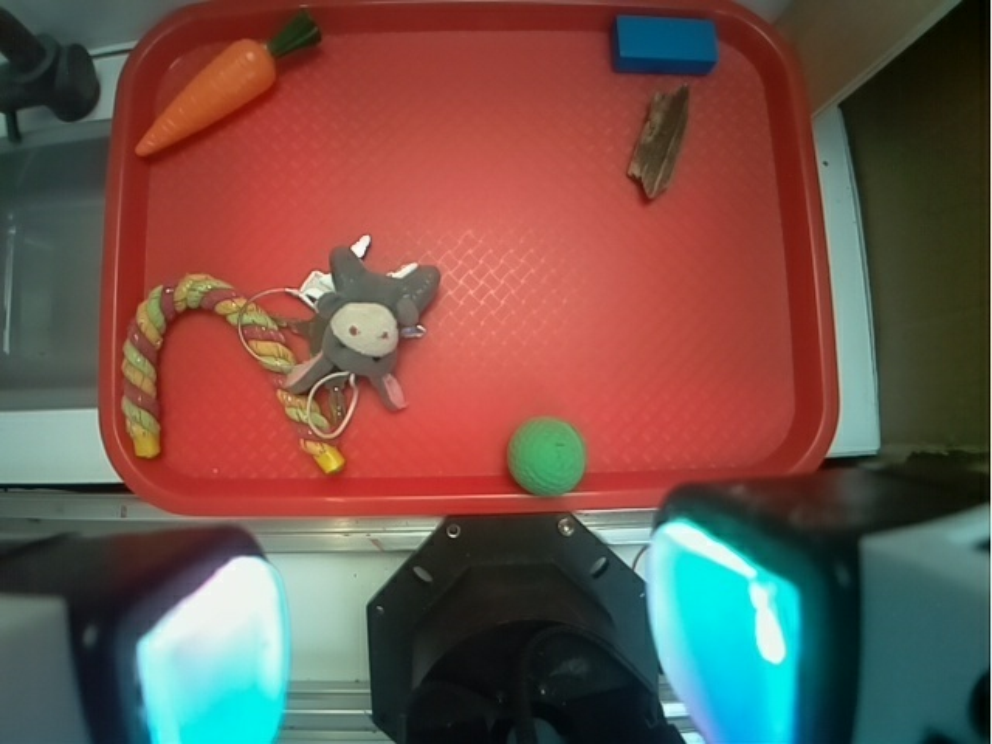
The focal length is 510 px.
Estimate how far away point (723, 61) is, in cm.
30.5
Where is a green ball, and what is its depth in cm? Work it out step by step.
Pixel: (546, 453)
Endpoints: (507, 456), (586, 456)
Size in pixels = 586 - 507 = 79 px
Real size ~ 4.0 cm
Distance = focal length * real size / size in pixels = 510 * 4.0 / 79 = 25.8 cm
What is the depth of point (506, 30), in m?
0.30
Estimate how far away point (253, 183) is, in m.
0.29
